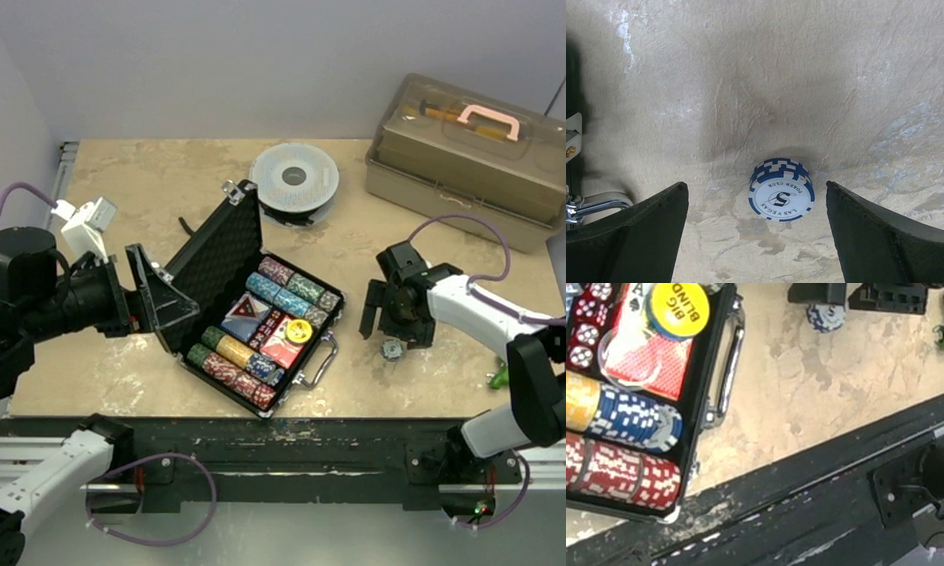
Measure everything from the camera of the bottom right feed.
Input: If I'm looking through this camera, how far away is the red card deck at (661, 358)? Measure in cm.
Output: Around 48 centimeters.
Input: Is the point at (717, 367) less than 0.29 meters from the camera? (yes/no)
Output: no
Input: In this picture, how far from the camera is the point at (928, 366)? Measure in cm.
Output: It's roughly 71 centimeters from the lens.
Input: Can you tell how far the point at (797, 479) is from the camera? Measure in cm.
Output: 59 centimeters, roughly.
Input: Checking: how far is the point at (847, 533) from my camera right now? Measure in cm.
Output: I'd say 61 centimeters.
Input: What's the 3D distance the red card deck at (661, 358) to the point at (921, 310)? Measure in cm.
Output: About 25 centimeters, straight-line.
